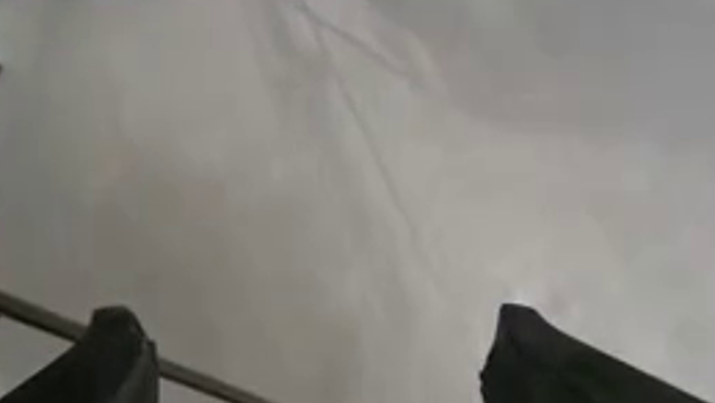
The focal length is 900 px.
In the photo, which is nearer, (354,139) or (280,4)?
(354,139)

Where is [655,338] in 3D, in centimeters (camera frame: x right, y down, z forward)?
(8.2, 3.8, 26.3)

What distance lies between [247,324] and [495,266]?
106 millimetres

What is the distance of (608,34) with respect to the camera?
12.38 inches

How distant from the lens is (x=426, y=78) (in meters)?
0.353

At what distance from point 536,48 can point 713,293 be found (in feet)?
0.364

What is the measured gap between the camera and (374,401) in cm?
30.5

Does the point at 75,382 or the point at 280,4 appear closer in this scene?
the point at 75,382

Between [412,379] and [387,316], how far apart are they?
0.026 m

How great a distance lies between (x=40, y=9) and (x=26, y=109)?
0.281 feet

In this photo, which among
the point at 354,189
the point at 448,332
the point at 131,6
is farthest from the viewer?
the point at 131,6

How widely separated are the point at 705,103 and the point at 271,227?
16.7 centimetres

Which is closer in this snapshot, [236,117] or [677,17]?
[677,17]

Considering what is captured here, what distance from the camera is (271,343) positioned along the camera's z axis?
1.122 ft

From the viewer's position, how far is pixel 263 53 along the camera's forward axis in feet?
1.374

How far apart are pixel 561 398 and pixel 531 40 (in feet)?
0.852

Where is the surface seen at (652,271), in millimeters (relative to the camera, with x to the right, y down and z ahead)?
(84, 20, 272)

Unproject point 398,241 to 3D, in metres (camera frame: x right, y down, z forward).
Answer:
(0.013, 0.014, 0.328)

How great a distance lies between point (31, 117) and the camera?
52.4 cm

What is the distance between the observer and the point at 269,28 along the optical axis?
42.4cm

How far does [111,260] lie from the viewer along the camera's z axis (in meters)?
0.421

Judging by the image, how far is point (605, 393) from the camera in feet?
0.277

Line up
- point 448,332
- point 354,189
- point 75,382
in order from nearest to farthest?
1. point 75,382
2. point 448,332
3. point 354,189
